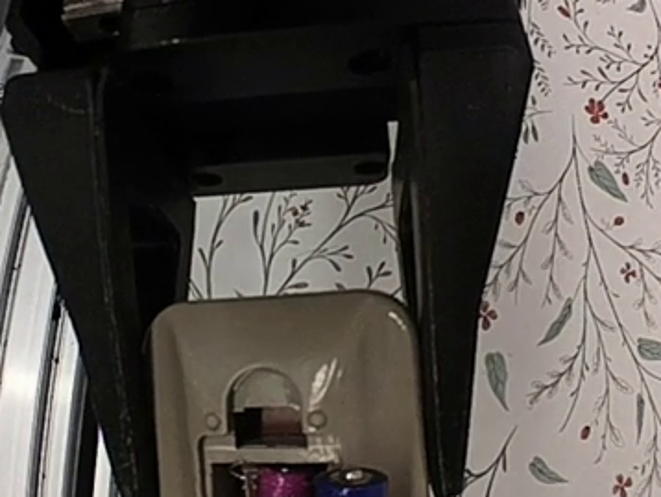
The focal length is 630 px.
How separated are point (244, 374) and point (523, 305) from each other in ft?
0.876

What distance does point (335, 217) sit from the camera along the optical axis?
0.332 metres

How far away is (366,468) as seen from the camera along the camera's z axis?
0.093m

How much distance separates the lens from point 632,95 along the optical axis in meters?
0.394

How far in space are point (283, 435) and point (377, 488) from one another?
0.020 m

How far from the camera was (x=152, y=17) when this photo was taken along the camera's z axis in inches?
3.91

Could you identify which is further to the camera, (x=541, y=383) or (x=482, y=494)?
(x=541, y=383)

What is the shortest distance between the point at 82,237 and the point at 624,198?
0.354 metres

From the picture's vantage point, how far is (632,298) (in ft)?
1.150

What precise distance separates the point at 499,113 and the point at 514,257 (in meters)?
0.261

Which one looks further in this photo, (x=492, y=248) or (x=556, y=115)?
(x=556, y=115)

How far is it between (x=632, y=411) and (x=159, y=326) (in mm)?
317

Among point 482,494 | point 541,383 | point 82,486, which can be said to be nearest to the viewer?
point 82,486

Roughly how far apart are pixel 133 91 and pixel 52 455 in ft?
0.760

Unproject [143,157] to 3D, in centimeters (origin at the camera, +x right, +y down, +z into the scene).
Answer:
(-3.6, -1.7, 11.7)

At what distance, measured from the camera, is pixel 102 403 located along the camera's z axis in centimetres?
10.2

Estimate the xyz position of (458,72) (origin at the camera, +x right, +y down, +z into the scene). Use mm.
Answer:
(20, -28, 95)

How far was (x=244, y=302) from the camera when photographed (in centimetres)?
10.3

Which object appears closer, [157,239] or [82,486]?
[157,239]

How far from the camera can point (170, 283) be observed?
0.441 feet

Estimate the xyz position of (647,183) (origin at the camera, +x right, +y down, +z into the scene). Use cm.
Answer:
(20.7, -4.1, 37.5)

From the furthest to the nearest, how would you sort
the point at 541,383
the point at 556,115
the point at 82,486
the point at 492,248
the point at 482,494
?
1. the point at 556,115
2. the point at 541,383
3. the point at 482,494
4. the point at 82,486
5. the point at 492,248

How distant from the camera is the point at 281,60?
10.5 centimetres
